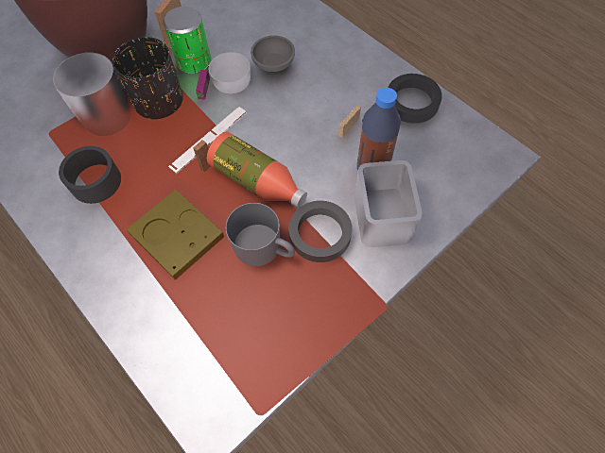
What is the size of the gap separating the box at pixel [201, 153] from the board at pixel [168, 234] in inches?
2.5

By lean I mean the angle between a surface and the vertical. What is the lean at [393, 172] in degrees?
0

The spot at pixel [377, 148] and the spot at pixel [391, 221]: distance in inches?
5.1

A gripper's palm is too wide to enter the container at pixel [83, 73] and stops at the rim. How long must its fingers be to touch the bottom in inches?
4.5

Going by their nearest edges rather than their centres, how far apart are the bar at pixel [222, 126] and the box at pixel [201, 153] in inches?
1.0

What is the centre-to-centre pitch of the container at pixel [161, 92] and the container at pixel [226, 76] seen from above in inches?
6.0

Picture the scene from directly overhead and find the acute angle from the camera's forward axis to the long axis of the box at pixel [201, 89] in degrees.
7

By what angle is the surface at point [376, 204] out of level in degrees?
0

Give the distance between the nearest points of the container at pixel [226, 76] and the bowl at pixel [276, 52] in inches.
0.4

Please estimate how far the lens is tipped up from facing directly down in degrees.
27

